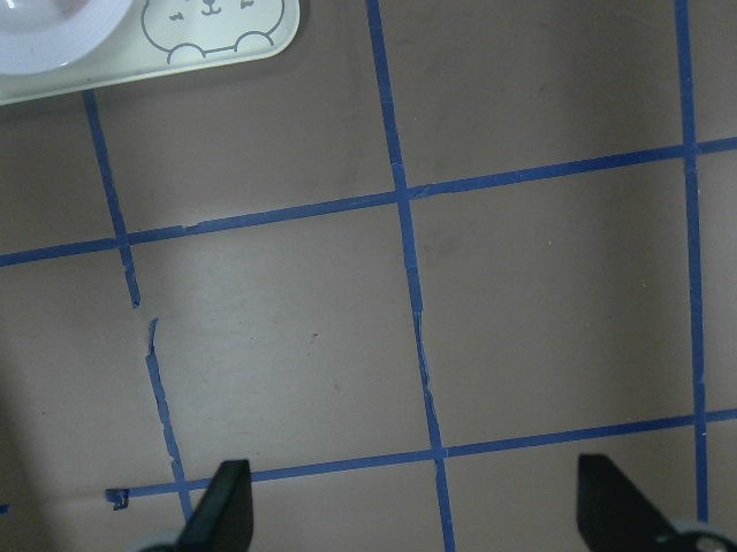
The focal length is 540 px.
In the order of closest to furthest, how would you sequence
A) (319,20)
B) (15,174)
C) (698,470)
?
(319,20) → (15,174) → (698,470)

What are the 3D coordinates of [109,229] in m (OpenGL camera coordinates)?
(-0.225, 0.040, -0.462)

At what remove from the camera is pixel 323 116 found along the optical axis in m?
0.442

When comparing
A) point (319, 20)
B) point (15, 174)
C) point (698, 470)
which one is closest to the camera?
point (319, 20)

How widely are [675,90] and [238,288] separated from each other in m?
0.398

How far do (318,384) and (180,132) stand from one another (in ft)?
0.816

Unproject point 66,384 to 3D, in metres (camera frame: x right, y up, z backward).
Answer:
(-0.279, -0.100, -0.489)

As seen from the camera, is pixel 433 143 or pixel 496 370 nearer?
pixel 433 143

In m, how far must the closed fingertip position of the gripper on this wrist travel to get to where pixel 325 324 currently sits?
0.321

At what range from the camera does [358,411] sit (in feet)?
1.617

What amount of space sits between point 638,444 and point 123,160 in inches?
20.61

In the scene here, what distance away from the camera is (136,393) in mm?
488

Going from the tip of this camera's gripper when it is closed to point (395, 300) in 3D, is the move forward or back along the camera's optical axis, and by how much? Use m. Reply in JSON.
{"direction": "forward", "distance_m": 0.312}

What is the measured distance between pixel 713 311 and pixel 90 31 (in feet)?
1.879

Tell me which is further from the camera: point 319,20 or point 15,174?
point 15,174

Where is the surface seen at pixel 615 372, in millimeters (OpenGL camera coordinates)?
(220, -86, -481)

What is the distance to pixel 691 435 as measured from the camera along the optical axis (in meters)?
0.491

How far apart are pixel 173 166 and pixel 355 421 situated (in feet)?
0.909

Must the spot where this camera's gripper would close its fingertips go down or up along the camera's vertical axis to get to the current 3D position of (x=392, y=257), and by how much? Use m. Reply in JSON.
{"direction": "up", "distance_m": 0.074}

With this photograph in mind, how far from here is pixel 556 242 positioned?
45.9 centimetres

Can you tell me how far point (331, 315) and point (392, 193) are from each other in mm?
120

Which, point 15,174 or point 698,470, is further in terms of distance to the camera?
point 698,470

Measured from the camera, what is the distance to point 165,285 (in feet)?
1.542

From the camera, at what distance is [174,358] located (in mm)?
481

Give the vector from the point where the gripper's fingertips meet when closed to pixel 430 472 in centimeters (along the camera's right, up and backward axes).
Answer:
(4.4, -12.7, -34.4)

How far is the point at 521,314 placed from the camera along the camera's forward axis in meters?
0.472

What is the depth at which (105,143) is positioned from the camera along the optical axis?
1.476ft
